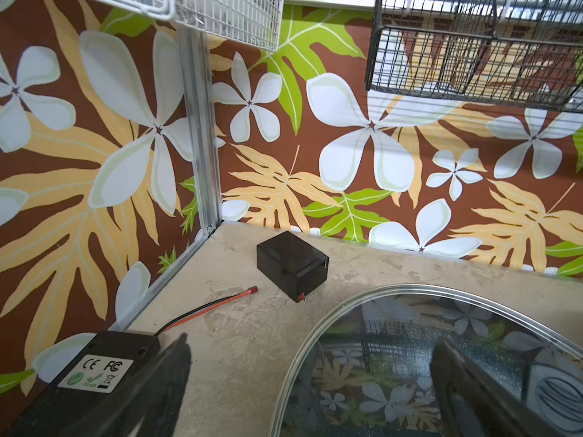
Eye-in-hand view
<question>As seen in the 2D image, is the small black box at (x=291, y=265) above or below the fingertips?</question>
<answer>Above</answer>
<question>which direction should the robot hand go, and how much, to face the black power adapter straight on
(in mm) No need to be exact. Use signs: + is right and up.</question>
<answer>[-218, -145]</answer>
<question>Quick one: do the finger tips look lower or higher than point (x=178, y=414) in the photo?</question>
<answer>Higher</answer>
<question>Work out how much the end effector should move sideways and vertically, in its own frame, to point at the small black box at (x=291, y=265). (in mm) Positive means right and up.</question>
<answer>[-31, -139]</answer>
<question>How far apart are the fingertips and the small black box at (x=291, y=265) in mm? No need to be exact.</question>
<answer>271</answer>
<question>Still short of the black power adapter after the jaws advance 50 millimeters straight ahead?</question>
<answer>Yes</answer>
